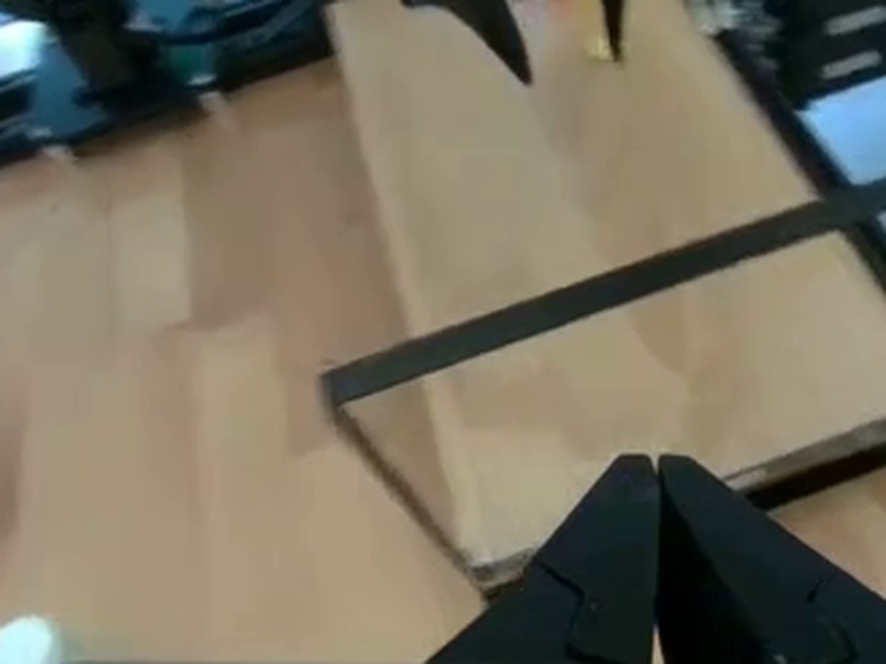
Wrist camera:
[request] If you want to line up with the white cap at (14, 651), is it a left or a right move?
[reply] left
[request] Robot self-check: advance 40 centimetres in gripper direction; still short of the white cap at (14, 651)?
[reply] no
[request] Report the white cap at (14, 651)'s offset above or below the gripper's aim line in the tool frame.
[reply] 15.6 centimetres down
